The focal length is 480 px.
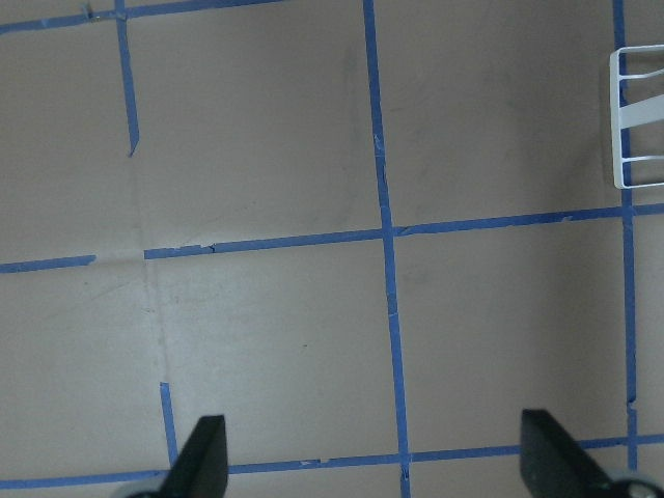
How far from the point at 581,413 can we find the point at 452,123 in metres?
0.33

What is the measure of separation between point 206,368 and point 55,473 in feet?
0.69

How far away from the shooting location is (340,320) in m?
0.50

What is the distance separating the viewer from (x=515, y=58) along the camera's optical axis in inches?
18.40

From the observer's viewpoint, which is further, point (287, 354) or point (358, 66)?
point (287, 354)

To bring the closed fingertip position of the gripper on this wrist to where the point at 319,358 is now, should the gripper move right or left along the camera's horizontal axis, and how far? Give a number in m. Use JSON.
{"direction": "left", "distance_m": 0.028}

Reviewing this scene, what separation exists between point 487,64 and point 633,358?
33.3 centimetres

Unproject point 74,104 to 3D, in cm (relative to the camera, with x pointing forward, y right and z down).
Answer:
(48.5, -26.2, -14.6)

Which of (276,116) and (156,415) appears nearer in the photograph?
(276,116)

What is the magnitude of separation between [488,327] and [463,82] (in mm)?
247

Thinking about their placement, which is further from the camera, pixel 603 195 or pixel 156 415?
pixel 156 415

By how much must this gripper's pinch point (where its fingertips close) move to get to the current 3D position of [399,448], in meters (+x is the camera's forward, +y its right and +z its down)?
(0.352, 0.058, 0.154)

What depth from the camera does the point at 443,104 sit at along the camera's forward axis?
0.47 meters

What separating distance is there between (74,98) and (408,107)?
0.34 m

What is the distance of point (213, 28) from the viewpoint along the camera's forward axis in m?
0.47

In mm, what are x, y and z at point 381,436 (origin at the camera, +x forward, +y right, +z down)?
(512, 50, 199)

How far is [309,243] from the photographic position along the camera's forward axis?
19.40 inches

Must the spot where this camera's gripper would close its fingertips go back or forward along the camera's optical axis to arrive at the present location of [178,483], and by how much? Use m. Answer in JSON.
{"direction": "back", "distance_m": 0.050}

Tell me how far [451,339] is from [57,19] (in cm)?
51.2

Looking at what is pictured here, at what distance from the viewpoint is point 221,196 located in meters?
0.49

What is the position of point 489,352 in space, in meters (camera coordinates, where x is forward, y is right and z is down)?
(0.499, 0.160, 0.107)

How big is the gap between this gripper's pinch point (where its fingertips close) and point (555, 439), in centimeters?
5.8

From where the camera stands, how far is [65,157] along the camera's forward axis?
0.49 metres

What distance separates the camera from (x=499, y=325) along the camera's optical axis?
1.625 ft

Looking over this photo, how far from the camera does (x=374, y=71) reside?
473mm
